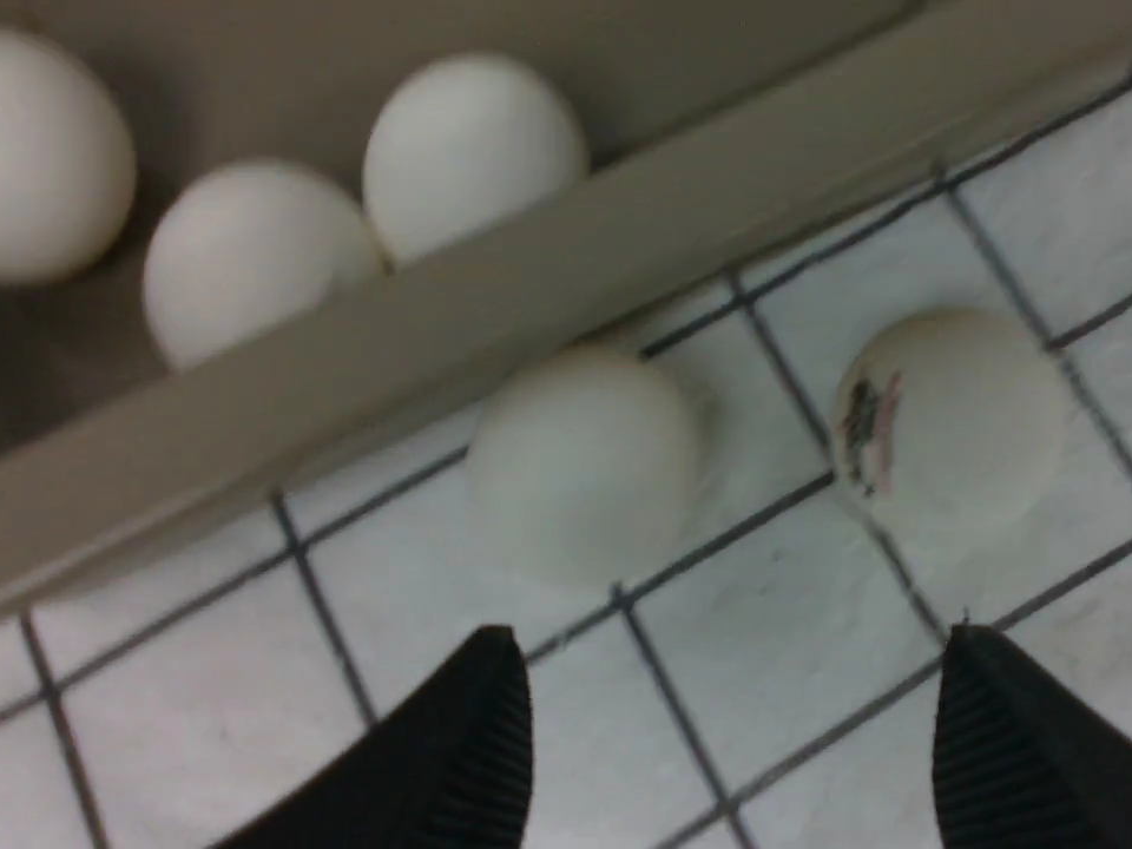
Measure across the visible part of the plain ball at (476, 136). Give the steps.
Actual size ≈ 3.9 cm
Edge pixels: (364, 191), (562, 96)
Size in the image = √((562 − 364)² + (191 − 96)²) = 220 px
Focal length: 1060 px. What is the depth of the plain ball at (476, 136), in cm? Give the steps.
Depth = focal length × actual size ÷ size in the image = 1060 × 3.9 ÷ 220 = 18.8 cm
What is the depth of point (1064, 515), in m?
0.199
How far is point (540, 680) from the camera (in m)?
0.189
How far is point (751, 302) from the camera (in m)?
0.209
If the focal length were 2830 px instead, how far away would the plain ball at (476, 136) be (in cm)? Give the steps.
Depth = focal length × actual size ÷ size in the image = 2830 × 3.9 ÷ 220 = 50.2 cm
